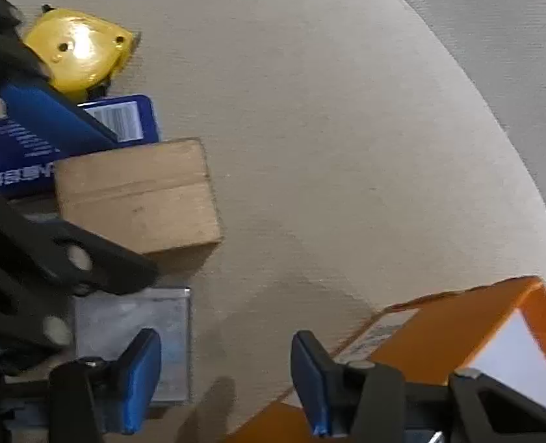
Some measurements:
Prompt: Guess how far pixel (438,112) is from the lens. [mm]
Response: 321 millimeters

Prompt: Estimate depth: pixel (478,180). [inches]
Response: 12.4 inches

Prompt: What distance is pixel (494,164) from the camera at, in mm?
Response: 327 millimeters

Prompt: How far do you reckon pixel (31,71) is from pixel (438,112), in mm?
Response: 266 millimeters

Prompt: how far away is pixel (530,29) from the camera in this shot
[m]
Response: 0.297 meters

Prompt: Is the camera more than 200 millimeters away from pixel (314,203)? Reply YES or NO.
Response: YES

